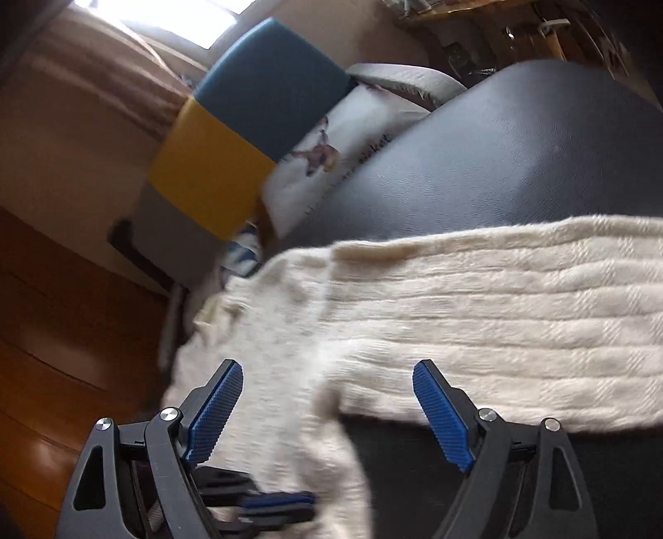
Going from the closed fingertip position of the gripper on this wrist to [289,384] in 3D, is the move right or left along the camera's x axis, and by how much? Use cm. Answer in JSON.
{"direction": "left", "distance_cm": 3.5}

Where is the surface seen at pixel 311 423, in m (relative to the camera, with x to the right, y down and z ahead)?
(-0.012, 0.107, 0.183)

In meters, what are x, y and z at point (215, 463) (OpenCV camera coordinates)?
(-0.145, 0.229, 0.254)

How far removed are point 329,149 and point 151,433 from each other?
0.638 meters

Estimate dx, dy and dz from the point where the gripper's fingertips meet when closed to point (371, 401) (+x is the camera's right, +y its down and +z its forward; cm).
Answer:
(2.9, 3.9, 2.9)

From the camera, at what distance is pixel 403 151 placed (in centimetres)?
25.6

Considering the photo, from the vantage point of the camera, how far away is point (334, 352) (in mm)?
200

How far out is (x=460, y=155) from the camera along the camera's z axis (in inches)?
7.66

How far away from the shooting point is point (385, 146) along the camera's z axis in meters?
0.288

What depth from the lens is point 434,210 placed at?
197 millimetres

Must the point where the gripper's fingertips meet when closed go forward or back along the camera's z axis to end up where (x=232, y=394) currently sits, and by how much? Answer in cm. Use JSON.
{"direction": "back", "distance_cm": 3.2}

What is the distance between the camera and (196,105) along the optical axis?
0.603 metres

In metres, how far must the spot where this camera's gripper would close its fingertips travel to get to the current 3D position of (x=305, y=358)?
0.099

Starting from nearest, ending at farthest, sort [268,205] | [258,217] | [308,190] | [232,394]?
[232,394]
[308,190]
[268,205]
[258,217]

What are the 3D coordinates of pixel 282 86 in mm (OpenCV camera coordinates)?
(-133, -619, 586)

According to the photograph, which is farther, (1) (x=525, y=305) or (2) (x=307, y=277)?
(2) (x=307, y=277)

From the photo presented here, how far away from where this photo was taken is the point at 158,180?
770 mm

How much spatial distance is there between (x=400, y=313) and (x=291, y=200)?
54.1 centimetres

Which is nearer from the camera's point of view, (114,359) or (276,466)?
(276,466)

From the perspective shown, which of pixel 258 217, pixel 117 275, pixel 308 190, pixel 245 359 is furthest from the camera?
pixel 117 275

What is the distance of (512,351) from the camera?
0.109 meters

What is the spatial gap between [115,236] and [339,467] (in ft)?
4.731

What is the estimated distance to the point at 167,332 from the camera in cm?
94.7

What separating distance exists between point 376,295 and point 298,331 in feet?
0.296

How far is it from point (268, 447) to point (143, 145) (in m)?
1.276

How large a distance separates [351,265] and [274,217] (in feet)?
1.744

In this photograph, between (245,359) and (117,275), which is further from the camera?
(117,275)
